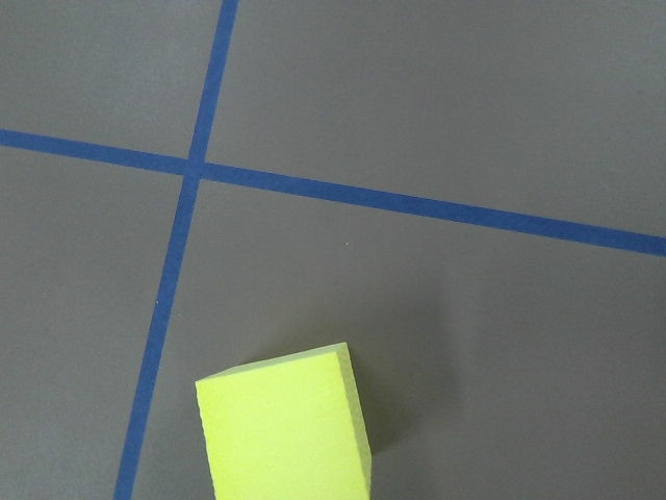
Query: Estimate how far from the lens pixel column 27, row 215 is. Measure in meters. Use a full sentence.
Result: Along the camera's viewing axis, pixel column 27, row 215 is 0.286 m out.
Query: If you stretched a string from pixel column 469, row 433 straight to pixel column 189, row 408, how long would it be (meters)? Use a full sentence.
Result: Pixel column 469, row 433 and pixel column 189, row 408 sit about 0.149 m from each other.
Query: Tell me the distance between pixel column 608, row 299 and pixel column 227, row 184. Measure in meters. Use a full sentence.
Result: The estimated distance from pixel column 227, row 184 to pixel column 608, row 299 is 0.213 m.
Query: Range to pixel column 608, row 299 (meters)? Tell me briefly.
Result: The scene depth at pixel column 608, row 299 is 0.248 m.
Query: For this image, determine the depth of pixel column 189, row 408. Measure in meters. Tell me briefly.
Result: Pixel column 189, row 408 is at a depth of 0.263 m.
